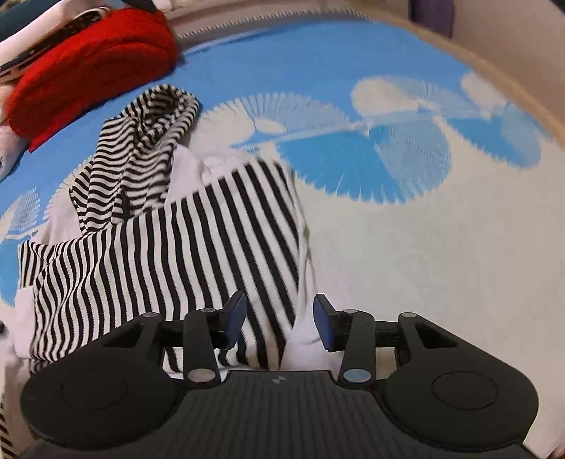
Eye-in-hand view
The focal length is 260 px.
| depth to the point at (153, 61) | 53.5 centimeters |
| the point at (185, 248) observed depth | 24.2 centimeters |
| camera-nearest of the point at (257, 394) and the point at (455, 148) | the point at (257, 394) |
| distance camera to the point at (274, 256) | 23.5 centimeters |
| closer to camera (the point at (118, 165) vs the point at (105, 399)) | the point at (105, 399) |
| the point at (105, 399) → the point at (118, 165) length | 41.1 centimeters |
